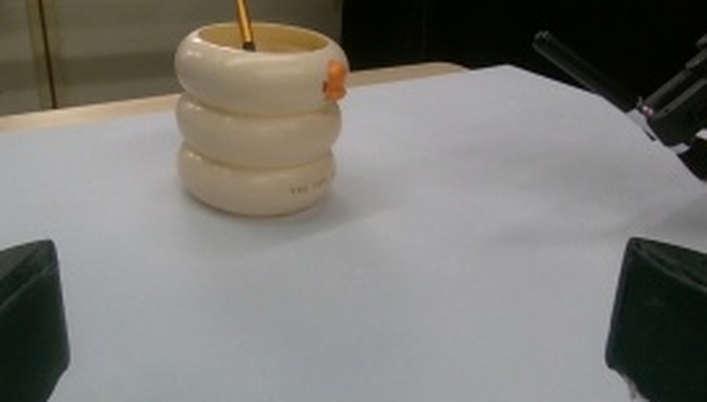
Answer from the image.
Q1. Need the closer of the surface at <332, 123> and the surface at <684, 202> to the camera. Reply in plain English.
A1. The surface at <332, 123> is in front.

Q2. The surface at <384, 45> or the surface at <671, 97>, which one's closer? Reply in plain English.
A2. Looks like the surface at <671, 97>.

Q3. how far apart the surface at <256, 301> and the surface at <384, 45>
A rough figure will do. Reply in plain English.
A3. 1.44 m or so.

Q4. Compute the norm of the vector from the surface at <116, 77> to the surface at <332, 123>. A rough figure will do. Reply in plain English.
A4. It's about 1.37 m.

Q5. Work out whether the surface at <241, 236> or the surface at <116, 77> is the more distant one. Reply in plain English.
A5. The surface at <116, 77>.

